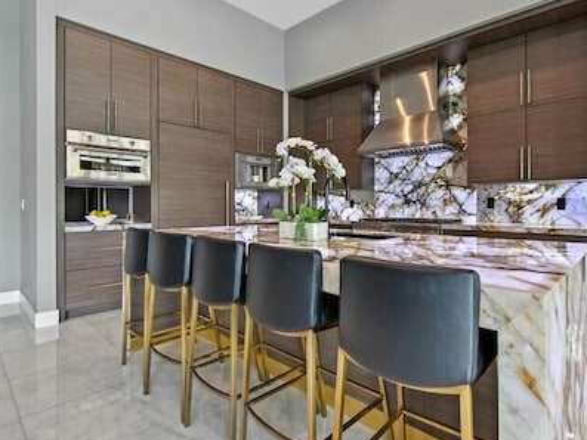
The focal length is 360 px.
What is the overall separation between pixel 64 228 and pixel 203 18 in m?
2.65

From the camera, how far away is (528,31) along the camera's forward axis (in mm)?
2740

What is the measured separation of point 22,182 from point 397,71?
4069mm

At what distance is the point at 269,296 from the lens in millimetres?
1343

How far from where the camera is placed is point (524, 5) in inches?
97.1

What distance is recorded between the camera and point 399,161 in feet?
14.2

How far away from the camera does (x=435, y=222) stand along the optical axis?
373 centimetres

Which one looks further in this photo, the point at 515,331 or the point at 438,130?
the point at 438,130

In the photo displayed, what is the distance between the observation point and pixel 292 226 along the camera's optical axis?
213 cm

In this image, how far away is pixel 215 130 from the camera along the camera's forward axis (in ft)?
14.3

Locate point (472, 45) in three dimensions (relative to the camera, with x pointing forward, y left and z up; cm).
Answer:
(309, -172, 168)

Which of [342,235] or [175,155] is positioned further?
[175,155]

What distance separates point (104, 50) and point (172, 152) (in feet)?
3.58

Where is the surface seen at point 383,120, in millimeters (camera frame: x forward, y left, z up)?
(4086, -1103, 1203)

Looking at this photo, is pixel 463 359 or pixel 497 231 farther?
pixel 497 231

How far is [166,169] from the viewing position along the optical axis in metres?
4.01

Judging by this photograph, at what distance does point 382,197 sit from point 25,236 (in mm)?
3760

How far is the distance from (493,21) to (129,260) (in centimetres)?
334

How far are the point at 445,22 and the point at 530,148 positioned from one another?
140cm

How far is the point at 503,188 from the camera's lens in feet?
11.2

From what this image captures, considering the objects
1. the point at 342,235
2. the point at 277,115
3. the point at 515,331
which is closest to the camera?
the point at 515,331

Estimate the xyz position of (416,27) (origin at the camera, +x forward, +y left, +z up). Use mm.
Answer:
(3287, -1235, 1930)

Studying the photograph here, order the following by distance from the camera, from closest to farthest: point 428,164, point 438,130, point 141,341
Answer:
point 141,341 < point 438,130 < point 428,164
